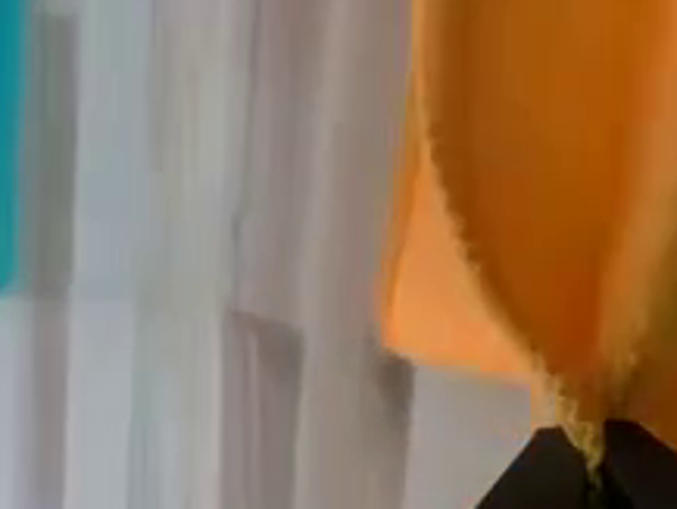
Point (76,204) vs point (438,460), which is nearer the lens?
Point (438,460) sits closer.
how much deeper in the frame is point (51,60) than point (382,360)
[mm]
Approximately 128 mm.
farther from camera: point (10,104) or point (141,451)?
Point (10,104).
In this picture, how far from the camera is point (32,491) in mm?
415 mm.
